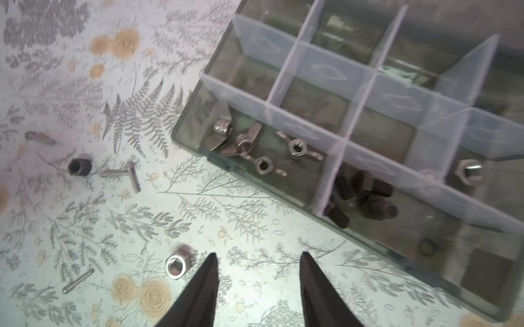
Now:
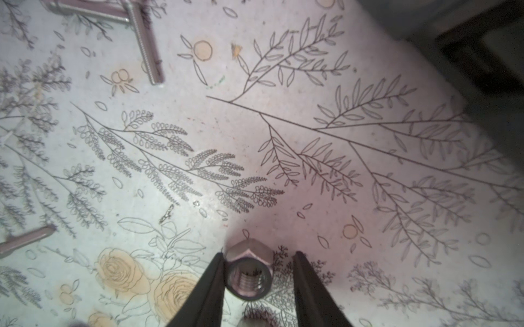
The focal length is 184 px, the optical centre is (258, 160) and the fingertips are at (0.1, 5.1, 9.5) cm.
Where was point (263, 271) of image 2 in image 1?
[182, 263]
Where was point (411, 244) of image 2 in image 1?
[248, 233]
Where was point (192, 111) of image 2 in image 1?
[151, 199]
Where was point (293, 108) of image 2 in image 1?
[188, 188]
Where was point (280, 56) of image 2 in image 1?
[180, 171]
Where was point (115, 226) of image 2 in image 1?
[121, 261]
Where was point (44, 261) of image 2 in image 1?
[86, 292]
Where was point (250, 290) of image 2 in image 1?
[177, 274]
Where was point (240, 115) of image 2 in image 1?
[169, 196]
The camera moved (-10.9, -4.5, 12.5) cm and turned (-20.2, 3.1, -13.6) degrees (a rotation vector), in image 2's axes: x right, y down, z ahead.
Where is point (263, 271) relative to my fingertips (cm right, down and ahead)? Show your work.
Same point in image 1: (182, 263)
Lens distortion: small
Without the rotation = (182, 263) rotated by (20.2, -3.1, 13.6) degrees = (165, 172)
Disparity in y = 172 - 271 = -99 px
Pixels from centre = 172 - 160 = 12 px
Depth = (focal length × move down - pixels from centre × move ahead) / disparity = (184 × (-4.5) - 12 × 12.5) / (-99) = (-828 - 150) / (-99) = -978 / (-99) = 9.9 cm
Right of the camera ≈ 0.3 cm
Down from the camera ≈ 5.6 cm
Offset = (right, down, depth) - fingertips = (0.3, 5.6, 9.9) - (0.1, 5.1, 9.5) = (0.2, 0.5, 0.4) cm
If I closed now, would that point be between the fingertips? yes
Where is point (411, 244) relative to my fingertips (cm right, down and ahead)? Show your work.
Same point in image 1: (248, 233)
Lens distortion: small
Without the rotation = (248, 233) rotated by (20.2, -3.1, 13.6) degrees = (231, 160)
Disparity in x = 231 - 411 = -180 px
Pixels from centre = 231 - 258 = -27 px
Depth = (focal length × move right - pixels from centre × move ahead) / disparity = (184 × (-10.9) - (-27) × 12.5) / (-180) = (-2005.6 - (-337.5)) / (-180) = -1668.1 / (-180) = 9.3 cm
Right of the camera ≈ 7.7 cm
Down from the camera ≈ 4.0 cm
Offset = (right, down, depth) - fingertips = (7.7, 4.0, 9.3) - (0.1, 5.1, 9.5) = (7.6, -1.1, -0.2) cm
If I closed now, would that point be between the fingertips? no
